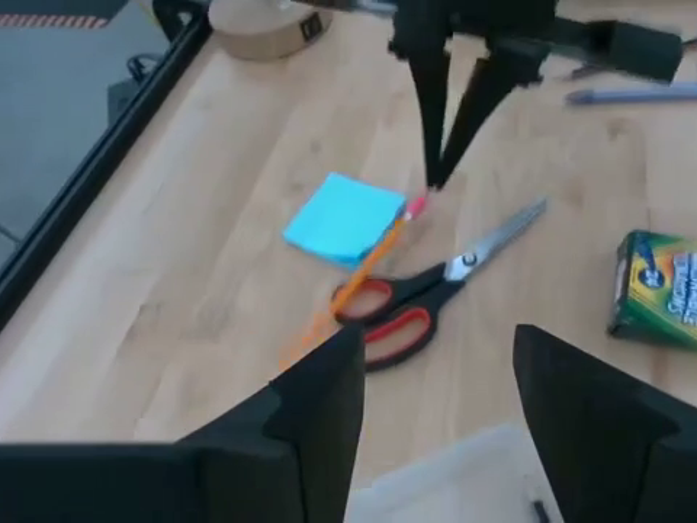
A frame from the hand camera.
How far is the surface at column 41, row 247 from where the picture was taken?
(A) 48.5 in
(B) 81.6 in
(C) 17.1 in
(D) 28.8 in
C
Give an estimate of the distance between the orange pencil at column 363, row 272 and the red-handled scissors at column 431, row 284.
(A) 5.3 in
(B) 1.3 in
(C) 2.1 in
(D) 3.3 in
C
How far is the surface at column 580, row 272 to the light-blue notepad at column 344, row 218?
(A) 7.2 in
(B) 11.2 in
A
